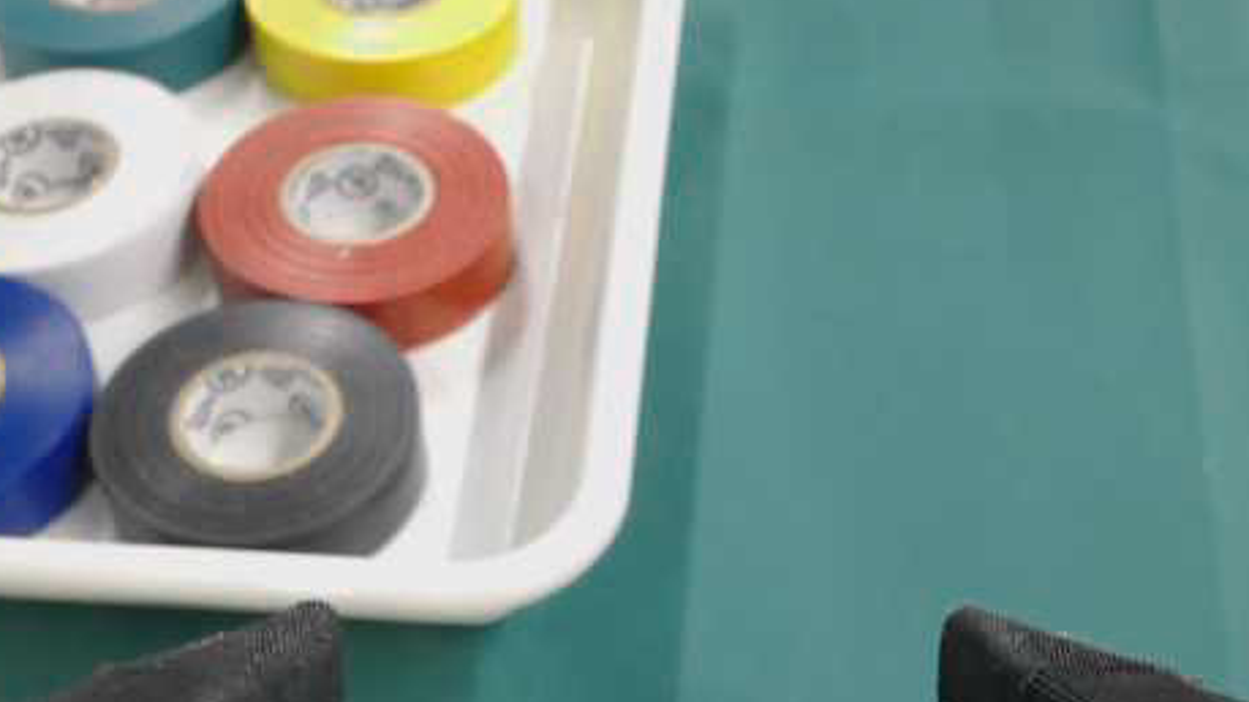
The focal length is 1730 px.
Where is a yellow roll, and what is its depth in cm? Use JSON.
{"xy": [357, 14], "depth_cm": 46.6}
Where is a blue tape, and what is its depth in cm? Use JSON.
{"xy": [145, 4], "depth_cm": 47.8}
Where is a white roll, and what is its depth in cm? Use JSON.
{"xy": [55, 180], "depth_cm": 43.5}
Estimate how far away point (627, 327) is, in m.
0.36
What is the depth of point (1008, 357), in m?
0.41
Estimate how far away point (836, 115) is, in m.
0.47
